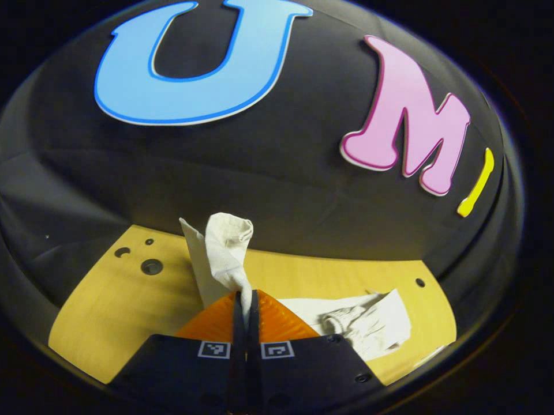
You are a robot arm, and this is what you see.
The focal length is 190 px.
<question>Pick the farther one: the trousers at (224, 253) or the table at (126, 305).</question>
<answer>The table.</answer>
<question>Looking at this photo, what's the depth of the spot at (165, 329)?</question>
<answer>21.2 cm.</answer>
